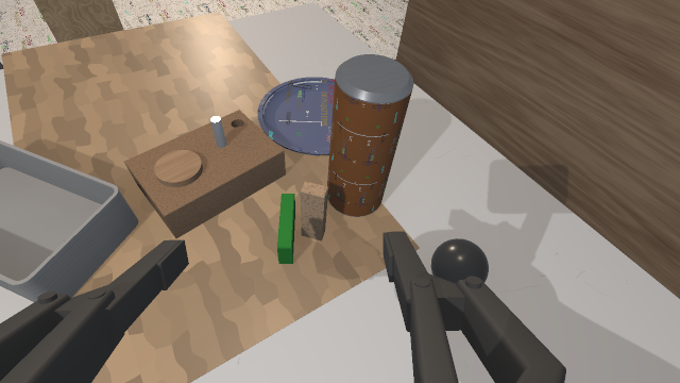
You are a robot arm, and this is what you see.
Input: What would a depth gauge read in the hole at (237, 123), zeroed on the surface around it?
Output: 0.009 m.
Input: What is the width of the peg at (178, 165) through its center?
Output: 0.037 m.
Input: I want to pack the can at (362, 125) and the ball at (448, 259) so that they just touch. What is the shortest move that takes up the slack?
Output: 0.065 m.
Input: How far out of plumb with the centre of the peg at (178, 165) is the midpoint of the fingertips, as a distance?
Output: 0.165 m.
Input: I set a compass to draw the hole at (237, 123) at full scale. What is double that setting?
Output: 0.012 m.
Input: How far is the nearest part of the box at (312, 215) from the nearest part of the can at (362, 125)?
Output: 0.022 m.
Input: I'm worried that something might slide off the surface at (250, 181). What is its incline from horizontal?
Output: 90 deg.
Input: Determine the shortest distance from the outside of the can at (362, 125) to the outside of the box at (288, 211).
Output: 0.031 m.
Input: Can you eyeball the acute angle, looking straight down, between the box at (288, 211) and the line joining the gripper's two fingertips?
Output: 89 deg.
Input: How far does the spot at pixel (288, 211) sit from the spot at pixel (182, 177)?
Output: 0.090 m.
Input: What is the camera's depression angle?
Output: 51 deg.
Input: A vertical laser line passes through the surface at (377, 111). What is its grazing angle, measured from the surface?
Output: 0 deg.
